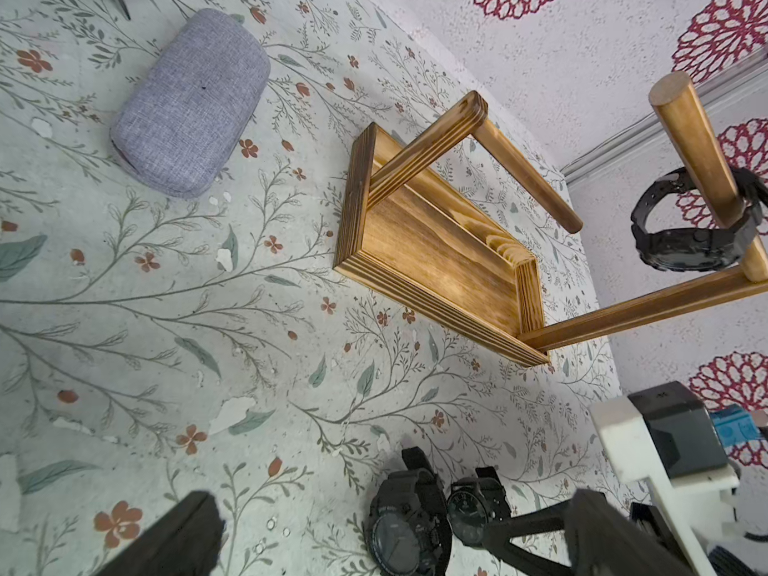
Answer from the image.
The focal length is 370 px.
The distance from the gripper fingertips to the watch at (406, 527) is what?
A. 9 centimetres
B. 42 centimetres
C. 20 centimetres
D. 91 centimetres
C
What's the left-right and up-down distance between where the gripper is pointing and the round bar at (672, 95)?
A. 14 centimetres to the right, then 9 centimetres down
B. 14 centimetres to the left, then 9 centimetres down
C. 14 centimetres to the right, then 9 centimetres up
D. 14 centimetres to the left, then 9 centimetres up
C
Going 40 centimetres along the direction the fingers point: short of the round bar at (672, 95) still?
A. Yes
B. No
B
